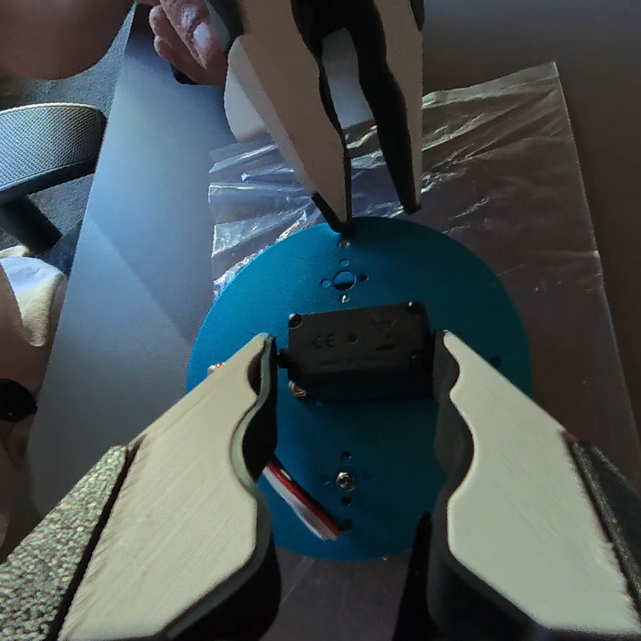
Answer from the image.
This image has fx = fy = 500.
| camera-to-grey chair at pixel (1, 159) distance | 20.7 inches |
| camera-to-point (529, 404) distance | 3.9 inches |
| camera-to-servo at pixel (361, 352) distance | 5.6 inches |
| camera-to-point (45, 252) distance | 22.9 inches |
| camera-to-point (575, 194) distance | 8.6 inches |
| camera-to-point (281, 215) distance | 10.2 inches |
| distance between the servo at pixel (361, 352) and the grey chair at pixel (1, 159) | 20.4 inches |
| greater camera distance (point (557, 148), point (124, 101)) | Point (124, 101) |
